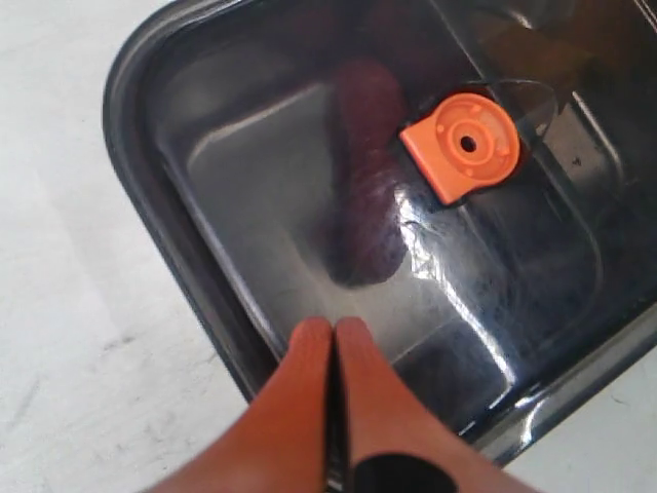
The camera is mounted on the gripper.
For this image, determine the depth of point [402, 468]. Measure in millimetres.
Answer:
about 63 millimetres
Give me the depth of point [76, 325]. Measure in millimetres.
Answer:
about 172 millimetres
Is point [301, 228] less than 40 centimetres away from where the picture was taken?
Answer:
yes
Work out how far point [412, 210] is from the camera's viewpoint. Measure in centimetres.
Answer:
about 20.8 centimetres
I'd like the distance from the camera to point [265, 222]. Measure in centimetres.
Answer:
about 19.3 centimetres
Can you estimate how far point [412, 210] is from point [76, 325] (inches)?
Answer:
about 5.2 inches
